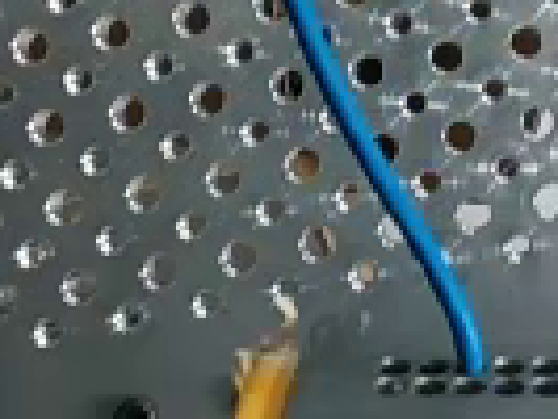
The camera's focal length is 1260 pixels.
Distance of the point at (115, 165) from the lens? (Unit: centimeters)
Roughly 32.5 centimeters.

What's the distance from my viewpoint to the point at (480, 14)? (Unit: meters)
Depth: 0.313 meters.

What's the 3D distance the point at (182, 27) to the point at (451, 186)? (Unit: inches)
It comes to 3.1 inches.

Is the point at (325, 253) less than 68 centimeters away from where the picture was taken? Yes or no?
Yes.

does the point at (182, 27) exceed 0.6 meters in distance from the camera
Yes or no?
No.

